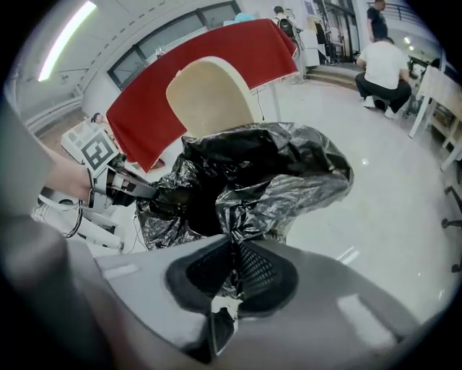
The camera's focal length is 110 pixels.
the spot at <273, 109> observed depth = 0.547 m
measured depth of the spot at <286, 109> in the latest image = 0.569 m
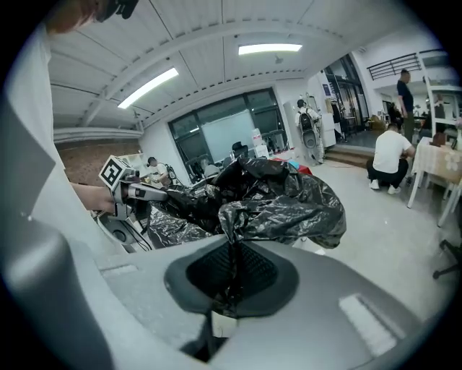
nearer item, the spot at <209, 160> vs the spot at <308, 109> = the spot at <308, 109>
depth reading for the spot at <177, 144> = 3.310 m
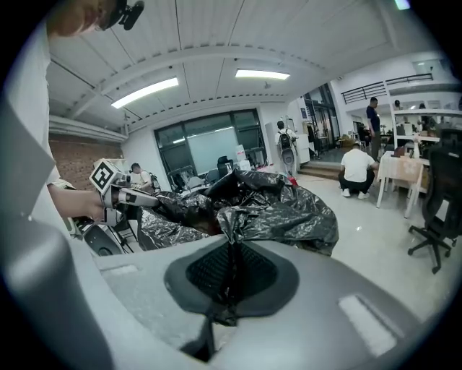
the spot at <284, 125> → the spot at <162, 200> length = 3.479 m
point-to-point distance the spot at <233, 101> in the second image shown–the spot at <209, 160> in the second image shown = 2.095 m
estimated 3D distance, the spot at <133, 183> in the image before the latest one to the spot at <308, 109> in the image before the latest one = 3.225 m
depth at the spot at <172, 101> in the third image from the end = 0.170 m
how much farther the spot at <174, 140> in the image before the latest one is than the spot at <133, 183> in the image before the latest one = 2.996 m
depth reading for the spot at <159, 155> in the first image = 0.482 m
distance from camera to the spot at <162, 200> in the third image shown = 0.253 m
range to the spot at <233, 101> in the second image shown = 3.038 m
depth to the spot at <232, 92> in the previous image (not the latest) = 2.712 m
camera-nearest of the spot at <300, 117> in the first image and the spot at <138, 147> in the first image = the spot at <138, 147> in the first image
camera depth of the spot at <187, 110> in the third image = 2.770 m
